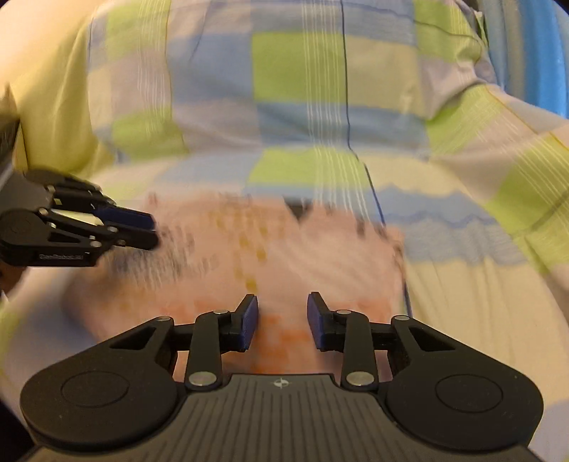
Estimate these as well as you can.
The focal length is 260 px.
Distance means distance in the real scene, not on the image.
Q1. How far off is the spot at pixel 283,418 from the spot at pixel 470,187?
A1. 40.2 centimeters.

Q2. Are the camera and the spot at pixel 446,231 separated by more than 54 centimeters? Yes or no?
A2. No.

Q3. Find which of the spot at pixel 400,434 and the spot at pixel 470,187 lies farther from the camera.
A3. The spot at pixel 470,187.

Q4. What distance is the spot at pixel 473,302 from the camera at?
A4. 15.8 centimeters.

Q5. dist the spot at pixel 473,302 to the spot at pixel 446,231?
A5. 9.7 centimeters.

Q6. Length of the straight line joining the spot at pixel 400,434 and the spot at pixel 384,214?
A6. 25.6 centimeters.

